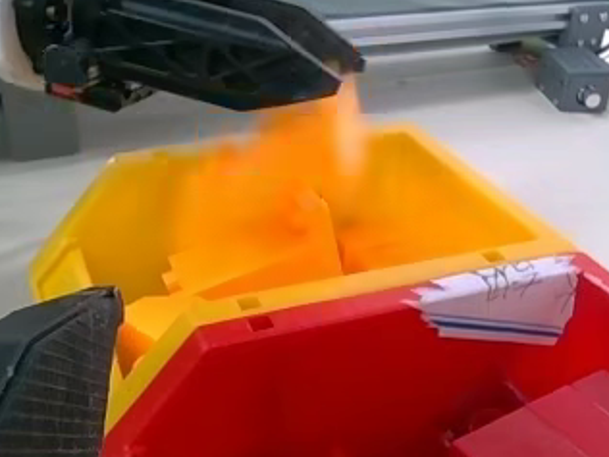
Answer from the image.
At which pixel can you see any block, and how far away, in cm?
(x=293, y=166), 32 centimetres
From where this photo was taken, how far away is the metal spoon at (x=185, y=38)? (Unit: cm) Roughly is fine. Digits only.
Not in the image
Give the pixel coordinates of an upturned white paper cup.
No upturned white paper cup in view
